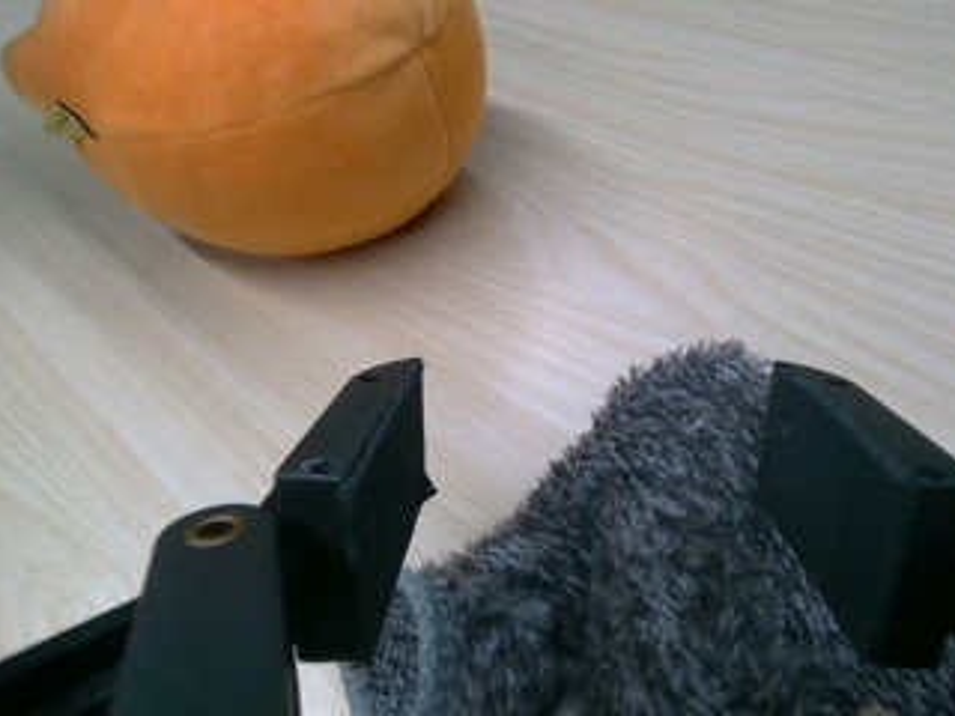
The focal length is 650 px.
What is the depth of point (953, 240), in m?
0.20
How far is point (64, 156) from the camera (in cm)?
31.0
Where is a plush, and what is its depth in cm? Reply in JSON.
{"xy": [270, 102], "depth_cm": 17.0}
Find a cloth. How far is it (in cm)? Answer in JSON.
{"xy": [646, 571], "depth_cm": 10.6}
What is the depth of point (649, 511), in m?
0.12
